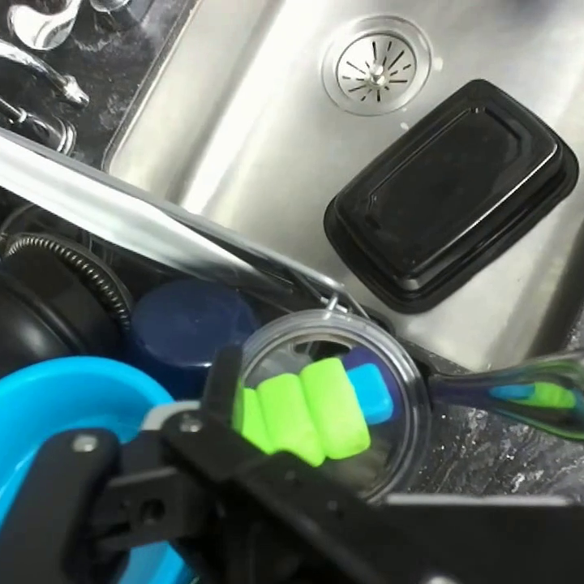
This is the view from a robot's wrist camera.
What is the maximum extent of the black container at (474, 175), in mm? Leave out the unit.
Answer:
222
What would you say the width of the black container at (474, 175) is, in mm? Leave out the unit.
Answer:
149
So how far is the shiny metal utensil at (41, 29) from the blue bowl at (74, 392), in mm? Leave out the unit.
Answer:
361
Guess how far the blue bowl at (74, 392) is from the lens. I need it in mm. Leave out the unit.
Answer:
241
